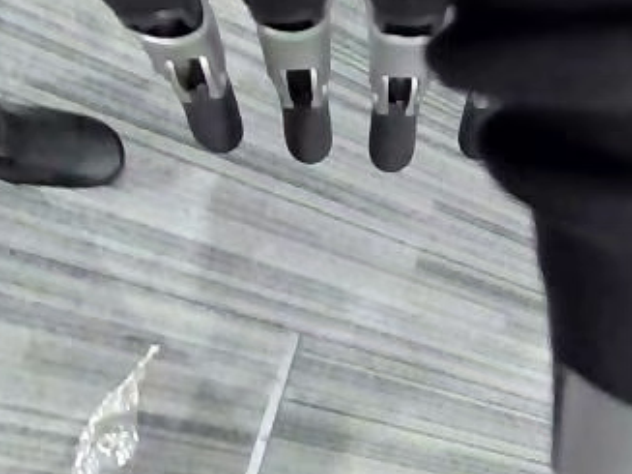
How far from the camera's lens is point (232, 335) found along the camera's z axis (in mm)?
581

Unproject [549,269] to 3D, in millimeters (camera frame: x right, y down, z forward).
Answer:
(27, 4, 64)

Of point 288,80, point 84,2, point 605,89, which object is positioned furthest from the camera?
point 84,2

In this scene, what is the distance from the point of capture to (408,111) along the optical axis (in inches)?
5.35

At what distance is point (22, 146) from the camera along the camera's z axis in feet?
1.648

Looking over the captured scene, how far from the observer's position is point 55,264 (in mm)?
547

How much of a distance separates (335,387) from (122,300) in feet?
0.739

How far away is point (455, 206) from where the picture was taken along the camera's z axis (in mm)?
634

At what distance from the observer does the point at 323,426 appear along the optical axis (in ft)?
1.970

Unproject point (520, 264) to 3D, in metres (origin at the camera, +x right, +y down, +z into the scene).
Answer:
(0.236, 0.031, 0.654)

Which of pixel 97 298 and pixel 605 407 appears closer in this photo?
pixel 605 407

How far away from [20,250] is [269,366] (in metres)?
0.248

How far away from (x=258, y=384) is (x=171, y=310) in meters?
0.112

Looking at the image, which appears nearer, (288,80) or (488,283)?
(288,80)

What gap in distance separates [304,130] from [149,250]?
41.6cm

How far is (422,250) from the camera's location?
62.5cm

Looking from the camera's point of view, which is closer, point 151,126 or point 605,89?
point 605,89

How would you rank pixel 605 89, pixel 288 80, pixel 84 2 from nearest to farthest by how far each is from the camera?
pixel 605 89, pixel 288 80, pixel 84 2

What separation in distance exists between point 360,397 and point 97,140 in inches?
14.01

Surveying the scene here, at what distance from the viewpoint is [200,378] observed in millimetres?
573

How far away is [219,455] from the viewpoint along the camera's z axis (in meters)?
0.577

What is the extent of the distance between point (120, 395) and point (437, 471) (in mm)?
340

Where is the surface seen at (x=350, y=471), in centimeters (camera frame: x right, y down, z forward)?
(3.7, 24.5, 60.8)
